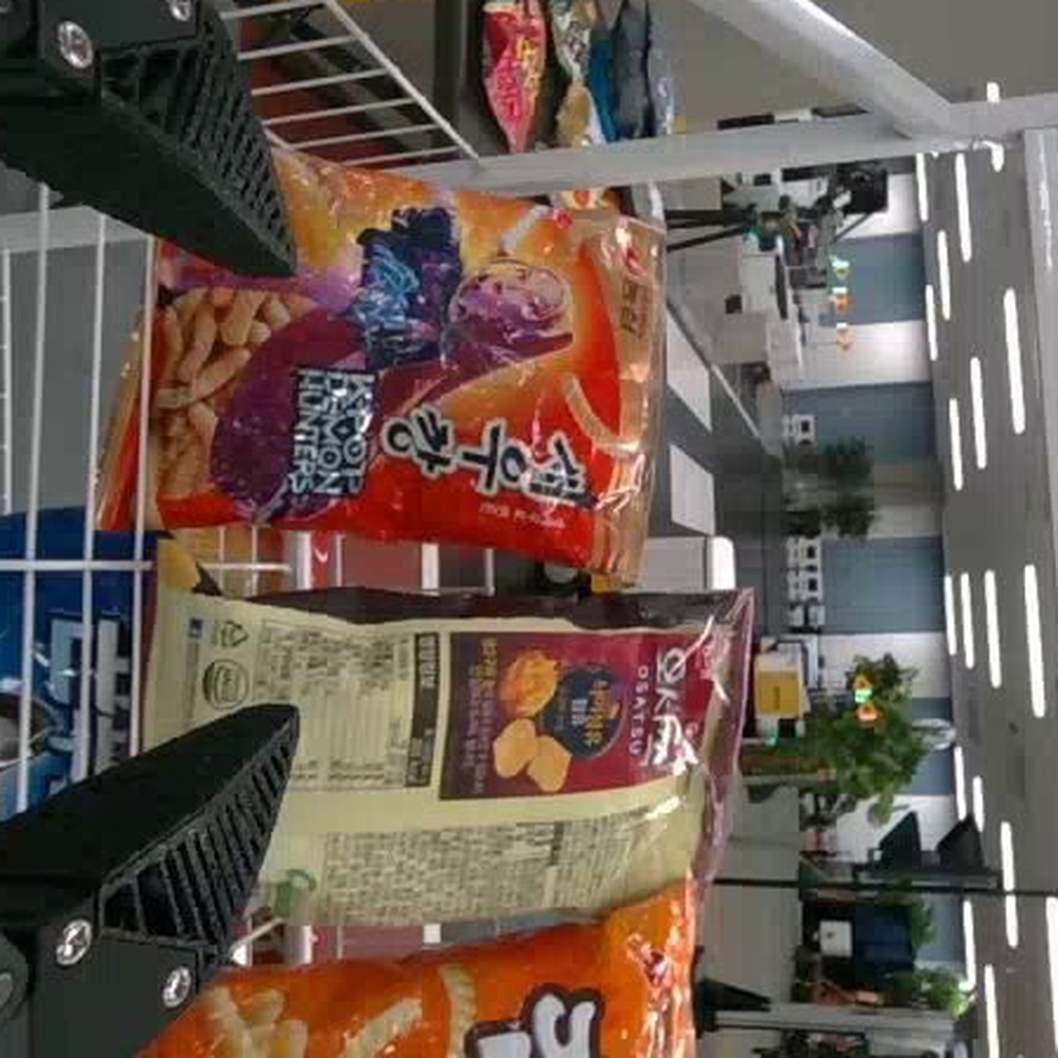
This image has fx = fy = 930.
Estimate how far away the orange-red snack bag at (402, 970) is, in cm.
36.7
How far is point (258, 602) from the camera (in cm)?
33.3
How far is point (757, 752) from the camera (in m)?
7.072
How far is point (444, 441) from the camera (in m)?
0.382
